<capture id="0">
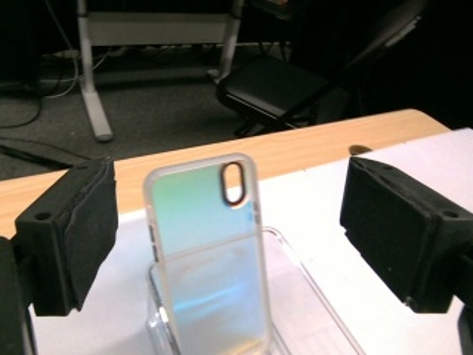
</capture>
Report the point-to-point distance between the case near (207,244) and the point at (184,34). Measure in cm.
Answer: 161.3 cm
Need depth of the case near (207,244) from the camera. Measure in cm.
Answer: 20.9 cm
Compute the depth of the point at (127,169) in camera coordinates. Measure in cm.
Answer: 37.8 cm
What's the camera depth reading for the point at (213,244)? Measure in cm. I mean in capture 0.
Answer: 21.1 cm
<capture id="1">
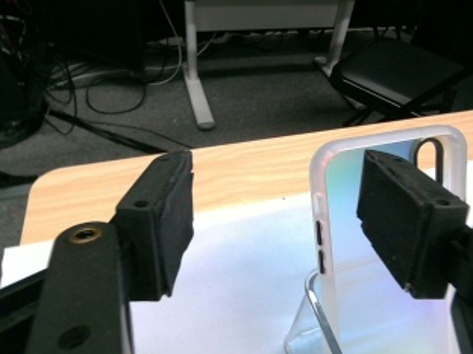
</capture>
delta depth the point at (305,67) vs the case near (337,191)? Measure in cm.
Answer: 168.5 cm
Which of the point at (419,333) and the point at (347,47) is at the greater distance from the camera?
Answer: the point at (347,47)
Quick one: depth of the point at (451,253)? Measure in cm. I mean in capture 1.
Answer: 7.4 cm
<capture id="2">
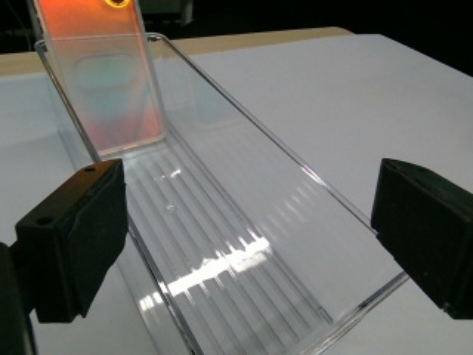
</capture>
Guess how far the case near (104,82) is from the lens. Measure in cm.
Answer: 25.1 cm
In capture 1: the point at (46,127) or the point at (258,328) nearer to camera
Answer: the point at (258,328)
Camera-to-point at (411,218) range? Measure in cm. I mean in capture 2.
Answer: 8.8 cm
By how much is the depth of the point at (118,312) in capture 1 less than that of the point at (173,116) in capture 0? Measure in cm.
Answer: 152.9 cm
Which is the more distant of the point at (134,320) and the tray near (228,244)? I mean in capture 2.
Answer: the tray near (228,244)
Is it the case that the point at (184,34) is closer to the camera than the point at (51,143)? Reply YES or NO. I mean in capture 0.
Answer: NO
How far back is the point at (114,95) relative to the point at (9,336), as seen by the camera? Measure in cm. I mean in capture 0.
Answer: 155.2 cm
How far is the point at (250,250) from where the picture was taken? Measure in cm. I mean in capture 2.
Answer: 21.7 cm
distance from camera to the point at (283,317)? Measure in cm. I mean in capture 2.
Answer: 18.7 cm
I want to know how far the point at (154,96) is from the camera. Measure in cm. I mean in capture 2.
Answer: 27.1 cm
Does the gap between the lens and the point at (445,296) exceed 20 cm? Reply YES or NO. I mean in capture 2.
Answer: NO
